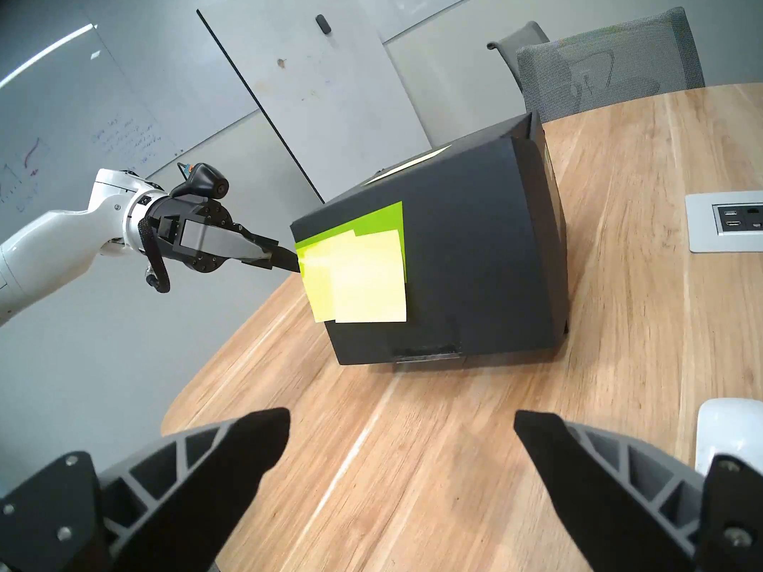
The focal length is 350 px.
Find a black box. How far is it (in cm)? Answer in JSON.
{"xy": [482, 212], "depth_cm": 24.4}
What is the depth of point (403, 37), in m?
2.30
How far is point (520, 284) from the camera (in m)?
0.26
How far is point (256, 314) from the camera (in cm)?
76.2
